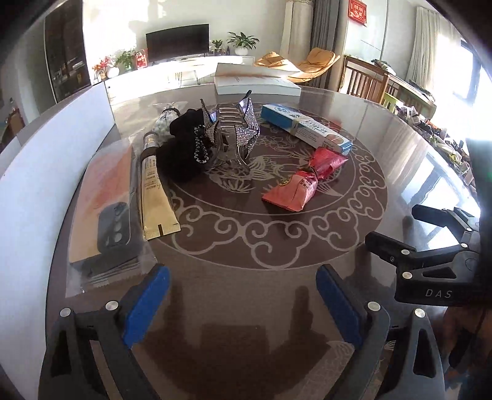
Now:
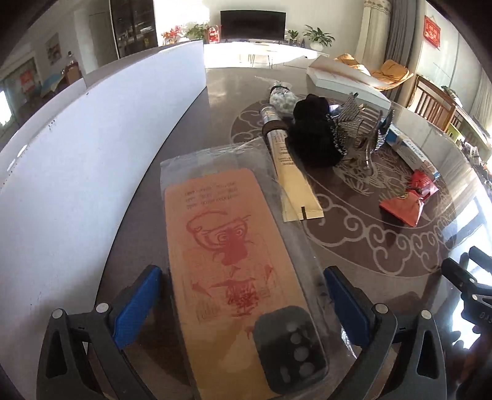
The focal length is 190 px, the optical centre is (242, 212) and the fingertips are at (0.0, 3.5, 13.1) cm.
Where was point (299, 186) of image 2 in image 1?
[159, 206]
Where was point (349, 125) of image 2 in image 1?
[211, 132]
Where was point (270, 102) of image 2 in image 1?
[153, 129]
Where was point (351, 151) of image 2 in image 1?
[221, 154]
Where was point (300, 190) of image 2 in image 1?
[159, 210]
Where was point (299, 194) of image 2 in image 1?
[158, 213]
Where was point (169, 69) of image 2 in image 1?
[69, 125]
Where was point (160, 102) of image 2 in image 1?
[65, 156]
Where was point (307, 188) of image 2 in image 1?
[166, 206]
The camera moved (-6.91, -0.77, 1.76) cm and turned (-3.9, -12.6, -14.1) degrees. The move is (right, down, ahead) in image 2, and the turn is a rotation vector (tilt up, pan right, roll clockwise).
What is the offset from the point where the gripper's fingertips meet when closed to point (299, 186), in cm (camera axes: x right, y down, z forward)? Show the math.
In image 1: (159, 206)
Lens distortion: small
Corrected for the turn = (159, 206) rotated by (3.9, 12.6, 14.1) degrees = (209, 180)
Parallax in x = 209 - 299 = -90 px
Pixels from centre = 209 - 242 = -33 px
Depth = (focal length · move right - pixels from centre · move ahead) / parallax = (190 · (-6.91) - (-33) · 1.76) / (-90) = (-1312.9 - (-58.08)) / (-90) = -1254.82 / (-90) = 13.9 cm
Right of the camera ≈ 4.4 cm
Down from the camera ≈ -2.0 cm
From the fingertips = (right, down, depth) - fingertips = (4.4, -2.0, 13.9) - (0.0, 3.5, 13.1) = (4.4, -5.5, 0.8) cm
Would closing now pinch that exact spot? no
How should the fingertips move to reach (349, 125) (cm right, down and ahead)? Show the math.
In image 1: (211, 132)
Lens distortion: too large to triangulate
Estimated depth ≈ 14.3 cm
Right of the camera ≈ 10.0 cm
Down from the camera ≈ -8.1 cm
From the fingertips = (right, down, depth) - fingertips = (10.0, -8.1, 14.3) - (0.0, 3.5, 13.1) = (10.0, -11.6, 1.2) cm
Would closing now pinch that exact spot? no
